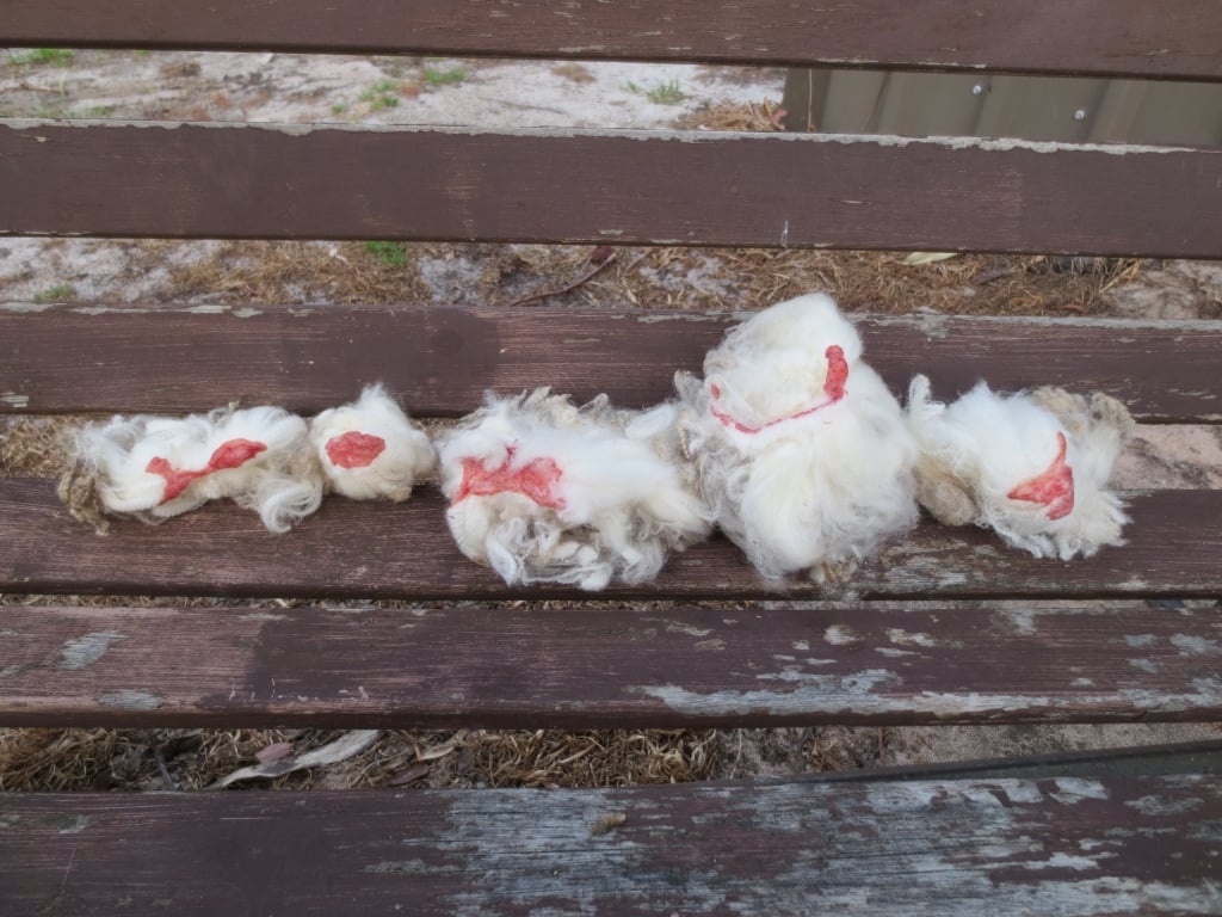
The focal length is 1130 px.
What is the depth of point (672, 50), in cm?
79.5
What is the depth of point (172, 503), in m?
0.735
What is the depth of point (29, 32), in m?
0.773
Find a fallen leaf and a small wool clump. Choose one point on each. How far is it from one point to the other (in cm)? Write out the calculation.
Fallen leaf: pixel (306, 758), depth ~ 91.9 cm
Small wool clump: pixel (800, 443), depth ~ 70.8 cm
Gap across the image ~ 44.4 cm
Depth gap = 91.9 - 70.8 = 21.1 cm
Total distance = sqrt(gap across the image**2 + depth gap**2) = sqrt(44.4**2 + 21.1**2) = 49.2 cm
